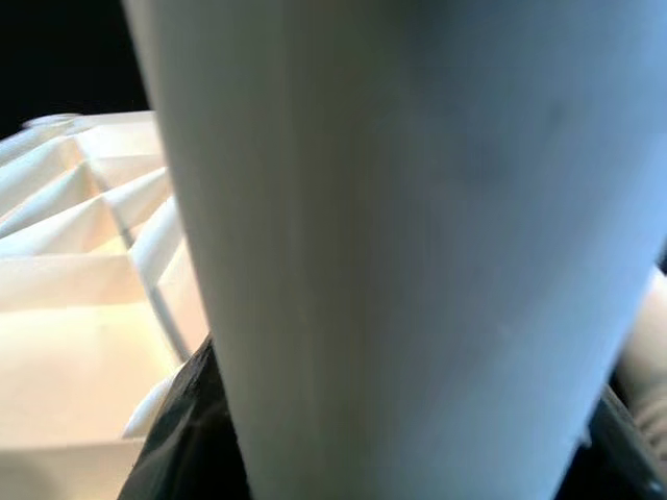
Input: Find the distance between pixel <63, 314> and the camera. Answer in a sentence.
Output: Seen from the camera, pixel <63, 314> lies at a depth of 20.9 cm.
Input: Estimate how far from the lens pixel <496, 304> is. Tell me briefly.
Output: In camera coordinates, pixel <496, 304> has a depth of 5.2 cm.
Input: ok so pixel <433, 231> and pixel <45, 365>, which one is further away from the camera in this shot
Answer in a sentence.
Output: In terms of distance to the camera, between pixel <433, 231> and pixel <45, 365> the larger belongs to pixel <45, 365>.
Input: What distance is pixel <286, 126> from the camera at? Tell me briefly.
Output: The depth of pixel <286, 126> is 4.5 cm.
